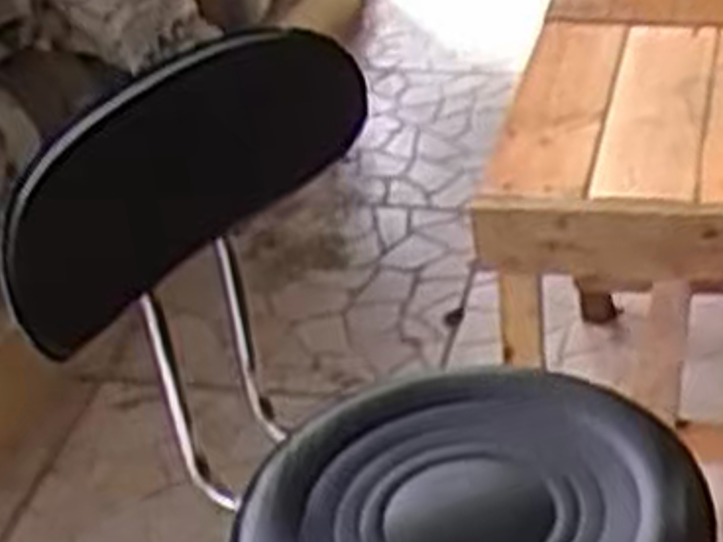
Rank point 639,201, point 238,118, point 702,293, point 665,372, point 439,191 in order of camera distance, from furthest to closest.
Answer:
point 439,191 > point 702,293 > point 665,372 > point 639,201 > point 238,118

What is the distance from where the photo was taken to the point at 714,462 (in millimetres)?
1533

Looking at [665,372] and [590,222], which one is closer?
[590,222]

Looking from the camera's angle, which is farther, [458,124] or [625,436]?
[458,124]

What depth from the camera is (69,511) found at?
5.537 feet

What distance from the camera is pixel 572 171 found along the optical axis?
1419 millimetres

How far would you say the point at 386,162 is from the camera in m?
2.328

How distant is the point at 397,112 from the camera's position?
7.858 ft

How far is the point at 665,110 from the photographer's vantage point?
4.737 feet

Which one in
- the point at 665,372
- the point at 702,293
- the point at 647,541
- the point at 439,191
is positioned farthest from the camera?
the point at 439,191

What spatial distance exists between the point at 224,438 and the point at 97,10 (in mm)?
560

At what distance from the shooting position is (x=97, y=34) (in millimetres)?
1886

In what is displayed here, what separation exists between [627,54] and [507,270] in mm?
350

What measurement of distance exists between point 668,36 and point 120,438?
800 millimetres

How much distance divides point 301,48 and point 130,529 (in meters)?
0.753

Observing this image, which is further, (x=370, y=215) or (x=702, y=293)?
(x=370, y=215)

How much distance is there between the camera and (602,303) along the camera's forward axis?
6.102ft

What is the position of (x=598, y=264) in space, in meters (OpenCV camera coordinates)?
(0.218, -0.006, 1.354)

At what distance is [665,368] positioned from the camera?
62.92 inches

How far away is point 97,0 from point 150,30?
130mm

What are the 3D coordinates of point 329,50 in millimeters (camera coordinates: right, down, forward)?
(-23, -160, 1075)

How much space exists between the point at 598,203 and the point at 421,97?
3.664 feet

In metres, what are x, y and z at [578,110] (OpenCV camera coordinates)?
(0.214, -0.158, 1.450)
